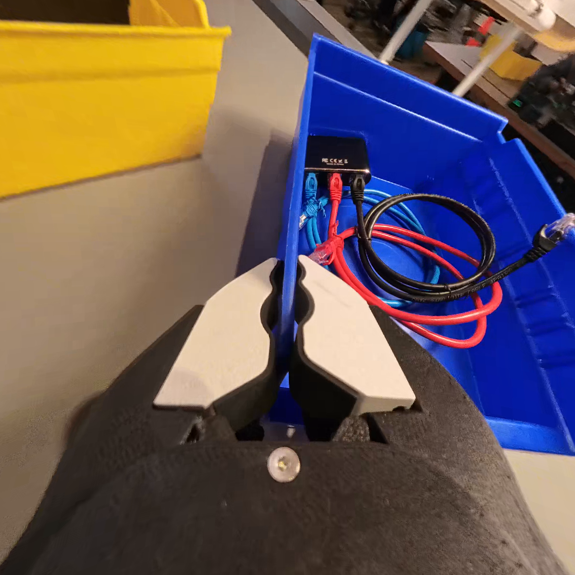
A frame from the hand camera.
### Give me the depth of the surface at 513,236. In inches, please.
9.0 in

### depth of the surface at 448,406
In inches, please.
2.5 in

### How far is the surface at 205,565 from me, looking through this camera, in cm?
4.1 cm

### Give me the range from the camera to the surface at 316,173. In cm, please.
25.6 cm

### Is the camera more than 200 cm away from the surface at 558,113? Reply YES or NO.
NO

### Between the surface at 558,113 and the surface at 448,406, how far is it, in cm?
187.4 cm

